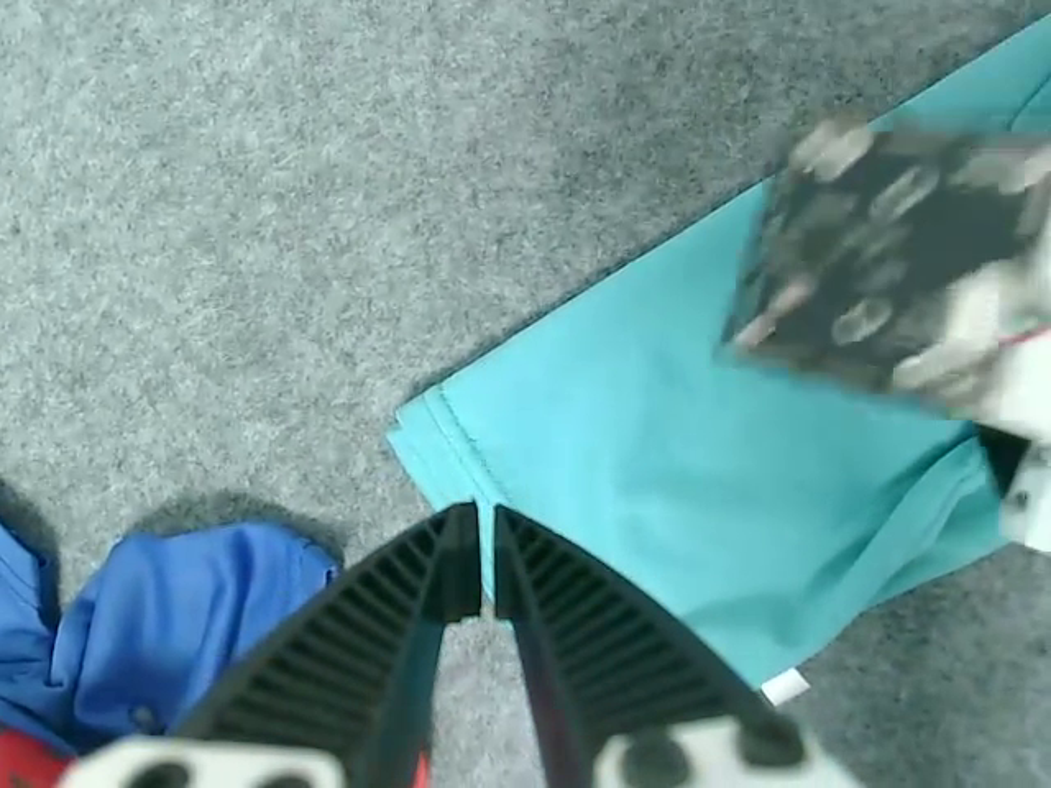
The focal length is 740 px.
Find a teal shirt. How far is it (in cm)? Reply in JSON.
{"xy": [657, 445], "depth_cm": 25.4}
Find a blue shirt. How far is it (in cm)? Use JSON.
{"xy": [166, 631], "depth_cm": 28.2}
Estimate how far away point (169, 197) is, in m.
0.280
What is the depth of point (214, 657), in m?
0.275
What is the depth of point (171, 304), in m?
0.282
